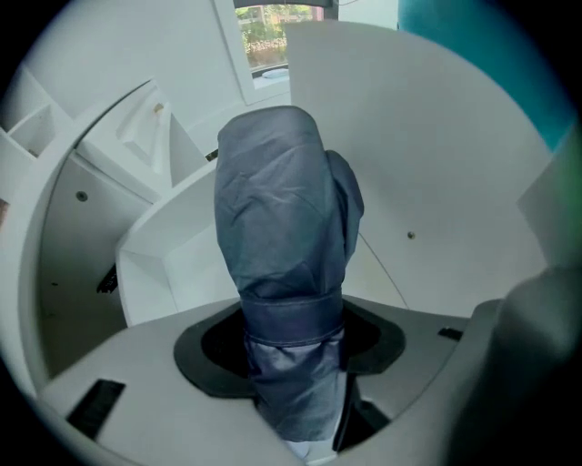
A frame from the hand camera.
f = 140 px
measured depth of pixel x=312, y=303 = 6.7 centimeters
pixel x=260, y=268 camera depth = 6.8 centimeters
pixel x=269, y=352 depth estimate = 6.7 centimeters
depth at pixel x=365, y=308 = 7.3 centimeters
Euclidean pixel x=365, y=308–pixel x=323, y=224 = 6.0 centimeters
Distance (pixel x=337, y=338, pixel x=260, y=268) = 6.4 centimeters
